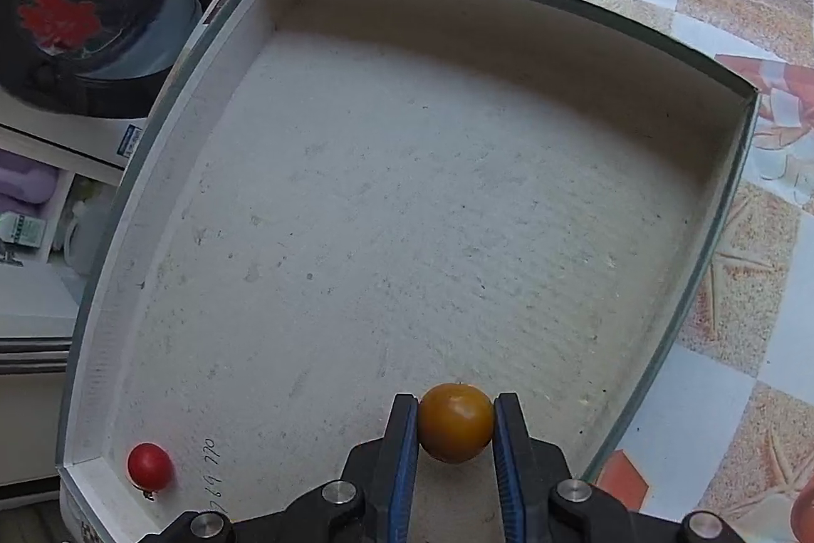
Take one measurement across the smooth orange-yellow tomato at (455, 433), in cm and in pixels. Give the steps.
Actual span ≈ 2.2 cm
Opposite edges: (455, 383), (455, 464)
Span in the image = 464 - 383 = 81 px
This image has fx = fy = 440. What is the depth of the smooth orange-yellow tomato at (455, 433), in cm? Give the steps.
Distance = focal length × actual span / span in the image = 440 × 2.2 / 81 = 12.0 cm
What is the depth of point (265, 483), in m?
0.153
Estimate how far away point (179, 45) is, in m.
0.533
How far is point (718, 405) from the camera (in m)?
0.122
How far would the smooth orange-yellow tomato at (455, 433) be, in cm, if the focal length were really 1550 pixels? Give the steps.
Distance = focal length × actual span / span in the image = 1550 × 2.2 / 81 = 42.1 cm
